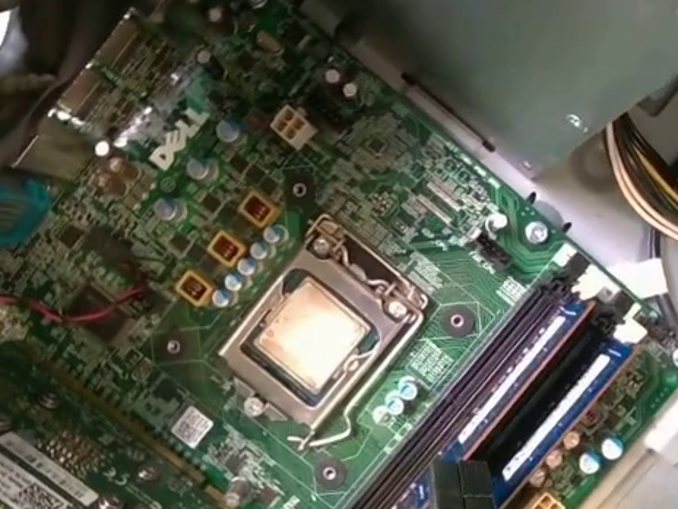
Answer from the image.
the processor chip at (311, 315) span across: 31 millimeters
